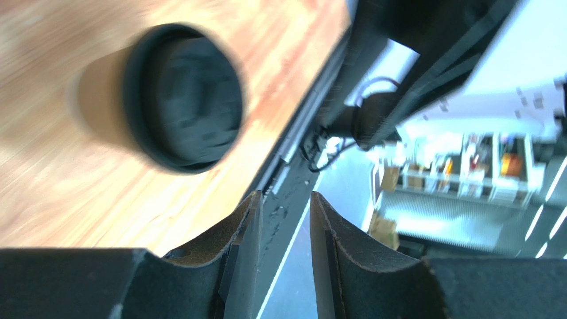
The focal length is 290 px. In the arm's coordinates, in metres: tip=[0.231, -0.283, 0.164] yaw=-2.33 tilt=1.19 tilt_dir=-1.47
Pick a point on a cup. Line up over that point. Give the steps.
Cup: pixel (174, 98)
Where the gripper would land: (120, 174)
Error right in the picture ≈ -0.027 m, ignoring height (the point only appears right of the landing spot because of the viewpoint)
Error up in the picture ≈ 0.052 m
Picture right, in the arm's axes = (cos(yaw), sin(yaw)) = (cos(-2.33), sin(-2.33)) = (-0.688, -0.725)
Picture up, in the arm's axes = (-sin(yaw), cos(yaw)) = (0.725, -0.688)
Move = error right · picture right + error up · picture up = -0.027 · (-0.688, -0.725) + 0.052 · (0.725, -0.688) = (0.056, -0.016) m
Target = tip + move = (0.231, -0.283) + (0.056, -0.016) = (0.287, -0.299) m
Distance to move = √(0.056² + (-0.016)²) = 0.058 m
Lined up to begin with (within 0.02 m)? 0.058 ≥ 0.02, so no
